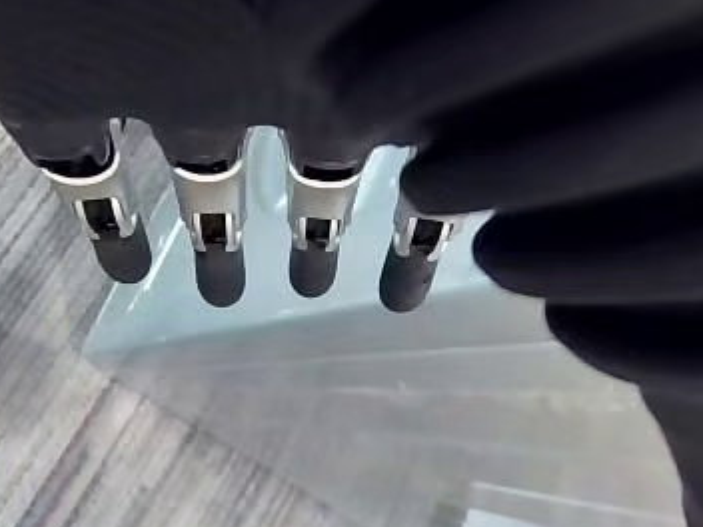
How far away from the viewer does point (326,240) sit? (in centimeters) 14.7cm
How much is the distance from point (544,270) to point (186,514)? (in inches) 24.9in
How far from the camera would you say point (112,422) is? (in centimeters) 58.3cm
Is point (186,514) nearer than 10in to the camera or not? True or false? False
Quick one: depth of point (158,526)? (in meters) 0.589m
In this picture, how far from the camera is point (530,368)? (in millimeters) 216mm
